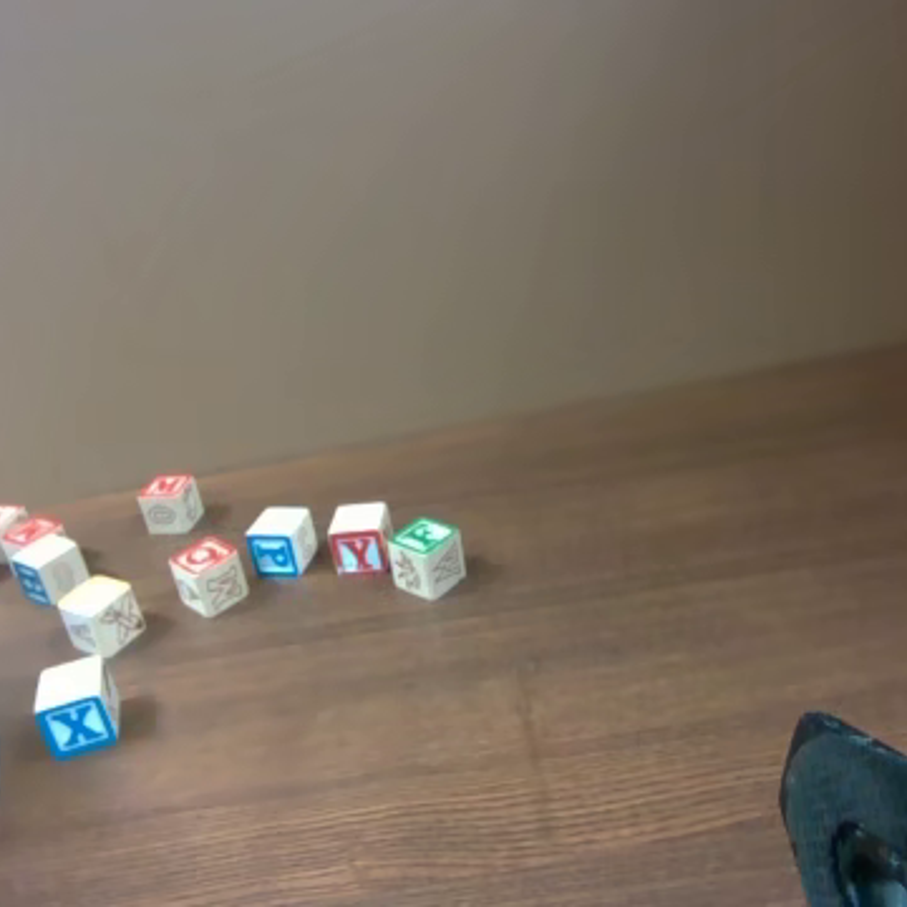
Operator: Which way does the blue-print cube at (76, 696) travel if it's shoved outward, away from the photo's middle, left or right?
a. left b. right
Robot: a.
Operator: Suppose I rotate this shot 90° counterclockwise to make it portrait. Will the blue-print cube at (76, 696) sit higher or lower in the frame than the red-faced cube at (361, 525)?
a. higher b. lower
Robot: b.
